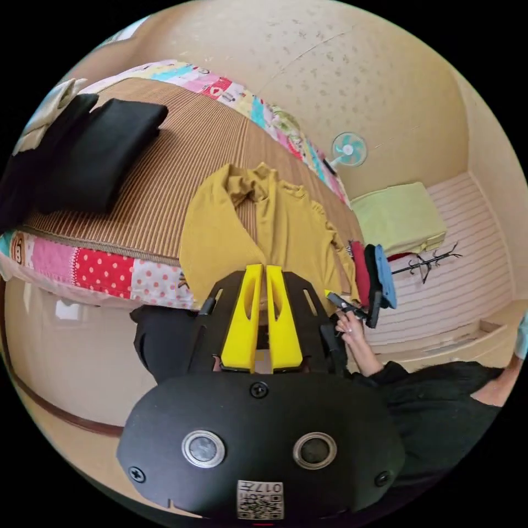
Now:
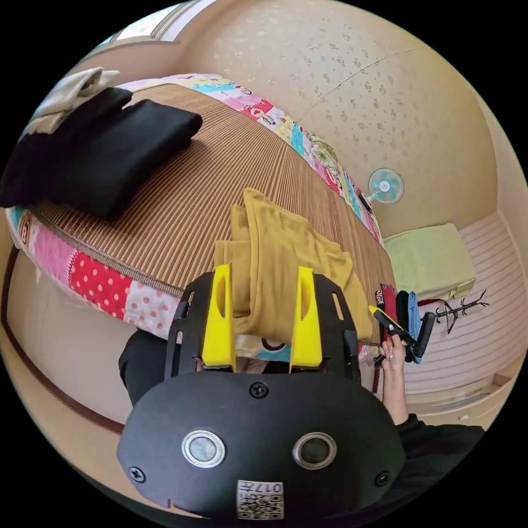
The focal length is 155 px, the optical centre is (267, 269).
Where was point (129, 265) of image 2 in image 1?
[129, 247]
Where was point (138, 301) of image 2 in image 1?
[142, 276]
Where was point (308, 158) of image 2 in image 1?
[270, 130]
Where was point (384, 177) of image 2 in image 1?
[347, 141]
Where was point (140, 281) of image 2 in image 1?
[141, 258]
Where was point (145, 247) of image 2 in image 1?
[140, 229]
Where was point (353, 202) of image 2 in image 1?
[317, 167]
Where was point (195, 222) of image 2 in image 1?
[177, 202]
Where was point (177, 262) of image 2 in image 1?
[170, 236]
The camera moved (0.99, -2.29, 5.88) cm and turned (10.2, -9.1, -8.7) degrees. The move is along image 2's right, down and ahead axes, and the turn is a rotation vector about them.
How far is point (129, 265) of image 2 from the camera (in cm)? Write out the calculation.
Same point in image 1: (129, 247)
Lens distortion: too large to triangulate
Depth by eye ≈ 16.1 cm
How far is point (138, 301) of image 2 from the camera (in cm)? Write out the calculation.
Same point in image 1: (142, 276)
Lens distortion: too large to triangulate
Depth by eye ≈ 16.4 cm
